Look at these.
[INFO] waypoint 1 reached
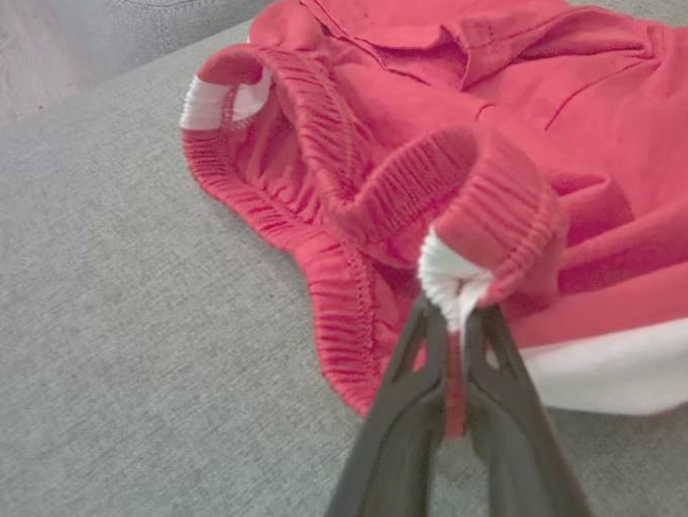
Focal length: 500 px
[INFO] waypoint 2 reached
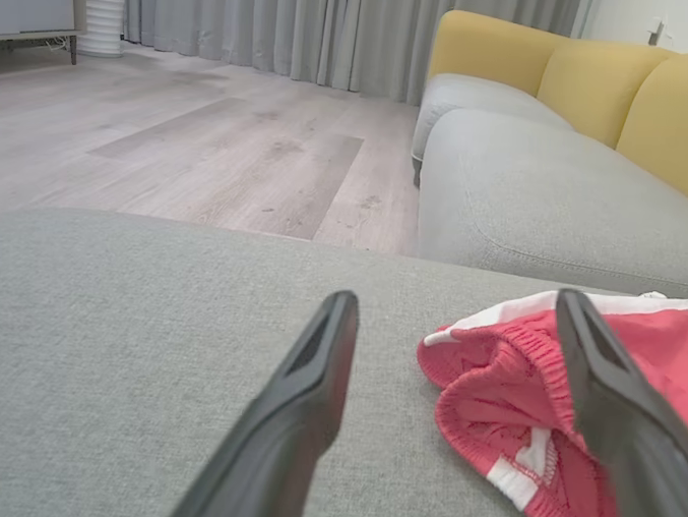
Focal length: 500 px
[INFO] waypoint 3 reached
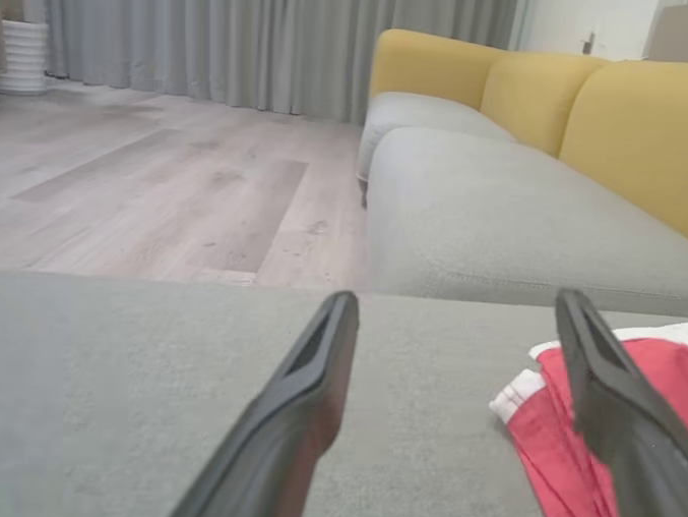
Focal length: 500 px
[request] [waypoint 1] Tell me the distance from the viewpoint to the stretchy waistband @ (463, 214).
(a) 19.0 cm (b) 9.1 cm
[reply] (b)
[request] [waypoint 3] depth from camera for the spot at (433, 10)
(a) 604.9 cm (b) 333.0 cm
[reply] (b)
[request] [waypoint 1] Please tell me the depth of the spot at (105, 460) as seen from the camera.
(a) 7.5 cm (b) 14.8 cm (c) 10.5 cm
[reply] (b)
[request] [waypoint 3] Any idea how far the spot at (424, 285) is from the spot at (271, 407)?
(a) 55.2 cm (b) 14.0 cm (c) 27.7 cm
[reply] (a)
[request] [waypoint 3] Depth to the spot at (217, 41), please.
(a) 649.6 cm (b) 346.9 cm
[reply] (b)
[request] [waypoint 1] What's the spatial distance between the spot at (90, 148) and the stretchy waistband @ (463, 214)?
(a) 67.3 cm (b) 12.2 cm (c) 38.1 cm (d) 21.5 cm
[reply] (d)
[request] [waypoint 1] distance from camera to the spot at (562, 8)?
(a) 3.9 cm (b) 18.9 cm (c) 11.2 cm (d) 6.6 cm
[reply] (b)
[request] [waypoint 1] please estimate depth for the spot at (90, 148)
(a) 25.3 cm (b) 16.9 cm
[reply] (a)
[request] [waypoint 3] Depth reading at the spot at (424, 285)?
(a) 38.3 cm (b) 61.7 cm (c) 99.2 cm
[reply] (b)
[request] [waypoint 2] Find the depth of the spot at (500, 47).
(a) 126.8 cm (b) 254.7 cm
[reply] (b)
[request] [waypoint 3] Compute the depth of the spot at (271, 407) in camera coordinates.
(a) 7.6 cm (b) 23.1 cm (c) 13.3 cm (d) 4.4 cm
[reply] (a)
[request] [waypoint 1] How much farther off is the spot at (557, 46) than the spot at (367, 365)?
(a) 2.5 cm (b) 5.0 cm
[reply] (b)
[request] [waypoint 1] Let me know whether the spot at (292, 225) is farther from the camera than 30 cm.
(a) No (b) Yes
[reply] (a)
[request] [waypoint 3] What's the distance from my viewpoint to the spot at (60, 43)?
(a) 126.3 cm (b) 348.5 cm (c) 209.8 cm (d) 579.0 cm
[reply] (b)
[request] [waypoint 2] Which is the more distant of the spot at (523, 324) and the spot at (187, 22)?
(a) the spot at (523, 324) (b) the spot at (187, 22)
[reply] (b)
